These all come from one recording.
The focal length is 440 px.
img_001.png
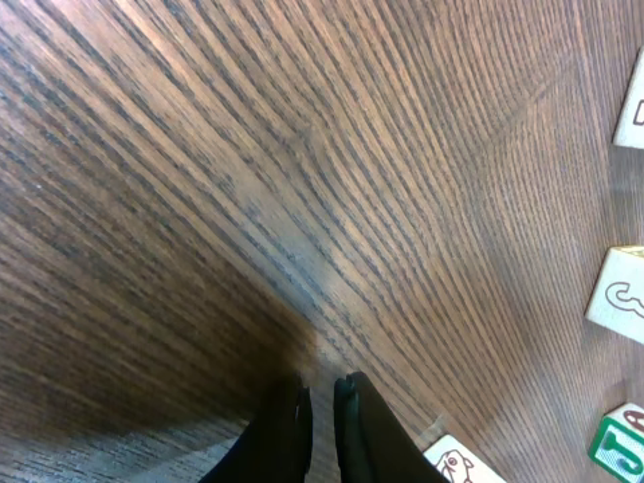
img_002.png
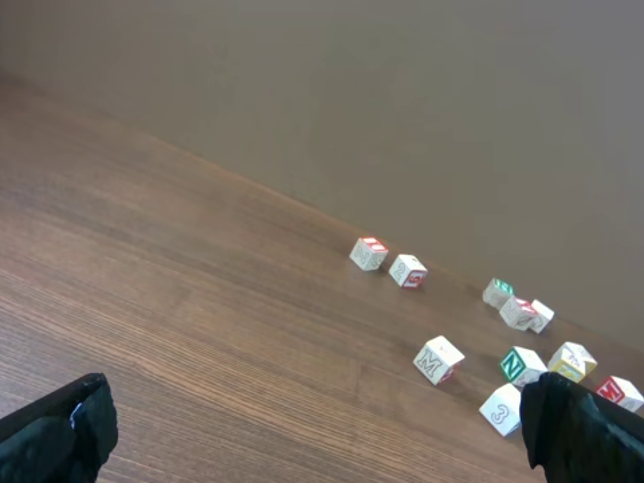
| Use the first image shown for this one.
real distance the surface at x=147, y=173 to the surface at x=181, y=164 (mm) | 5 |
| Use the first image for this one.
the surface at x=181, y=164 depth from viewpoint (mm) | 68 |
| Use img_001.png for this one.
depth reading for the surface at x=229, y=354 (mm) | 85 |
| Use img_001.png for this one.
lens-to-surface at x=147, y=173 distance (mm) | 66 |
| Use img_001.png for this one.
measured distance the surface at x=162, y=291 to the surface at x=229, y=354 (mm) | 20 |
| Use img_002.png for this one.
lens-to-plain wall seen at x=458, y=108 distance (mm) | 558 |
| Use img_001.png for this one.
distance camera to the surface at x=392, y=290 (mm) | 105 |
